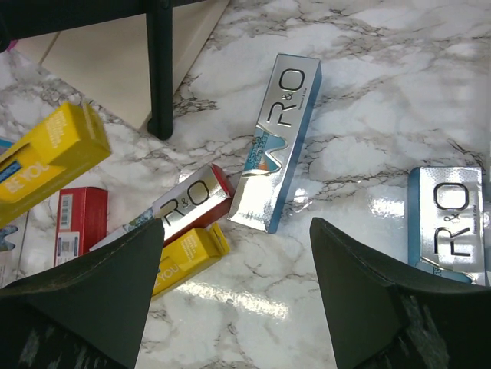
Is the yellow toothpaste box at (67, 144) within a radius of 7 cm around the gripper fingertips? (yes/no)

no

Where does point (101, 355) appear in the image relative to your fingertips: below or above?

below

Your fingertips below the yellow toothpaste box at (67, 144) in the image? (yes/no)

yes

